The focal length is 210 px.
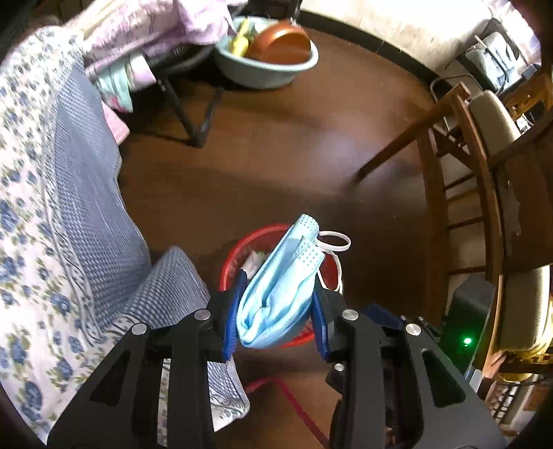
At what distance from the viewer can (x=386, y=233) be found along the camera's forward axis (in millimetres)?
611

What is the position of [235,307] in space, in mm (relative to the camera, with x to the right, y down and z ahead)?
(-19, 39, 89)

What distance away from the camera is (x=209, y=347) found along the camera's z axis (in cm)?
6.4

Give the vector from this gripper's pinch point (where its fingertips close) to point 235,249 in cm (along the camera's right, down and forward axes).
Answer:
(-6.5, 1.0, 19.9)

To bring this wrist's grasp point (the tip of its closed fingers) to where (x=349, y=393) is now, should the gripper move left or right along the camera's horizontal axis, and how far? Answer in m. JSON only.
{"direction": "right", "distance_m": 0.020}

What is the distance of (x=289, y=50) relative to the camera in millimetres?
512

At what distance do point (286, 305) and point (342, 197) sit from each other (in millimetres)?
554

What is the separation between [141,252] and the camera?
0.942 ft

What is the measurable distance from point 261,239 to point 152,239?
0.302m

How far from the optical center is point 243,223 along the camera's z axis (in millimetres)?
528

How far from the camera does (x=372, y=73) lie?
0.843m

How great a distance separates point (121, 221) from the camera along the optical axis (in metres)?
0.280

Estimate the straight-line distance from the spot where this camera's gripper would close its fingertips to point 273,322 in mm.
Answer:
41

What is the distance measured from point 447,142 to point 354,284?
1.505ft

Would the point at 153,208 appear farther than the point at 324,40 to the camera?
No

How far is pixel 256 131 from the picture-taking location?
23.63 inches

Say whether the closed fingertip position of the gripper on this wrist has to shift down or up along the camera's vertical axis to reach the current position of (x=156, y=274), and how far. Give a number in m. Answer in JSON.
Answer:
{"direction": "down", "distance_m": 0.027}

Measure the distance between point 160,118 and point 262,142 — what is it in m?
0.344

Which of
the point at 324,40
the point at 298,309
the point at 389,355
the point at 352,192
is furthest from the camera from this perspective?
the point at 324,40

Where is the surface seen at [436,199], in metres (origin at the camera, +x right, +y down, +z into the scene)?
(0.303, -0.041, 0.320)

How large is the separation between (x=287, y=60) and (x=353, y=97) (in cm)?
34.8

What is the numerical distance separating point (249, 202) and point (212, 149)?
193 millimetres

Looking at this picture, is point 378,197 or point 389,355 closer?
point 389,355

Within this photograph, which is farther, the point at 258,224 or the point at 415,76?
the point at 415,76

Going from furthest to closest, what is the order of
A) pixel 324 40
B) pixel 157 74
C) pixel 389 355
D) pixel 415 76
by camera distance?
pixel 415 76 → pixel 324 40 → pixel 157 74 → pixel 389 355

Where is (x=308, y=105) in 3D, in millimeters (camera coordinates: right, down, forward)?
(112, -413, 671)

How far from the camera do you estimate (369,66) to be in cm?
86.0
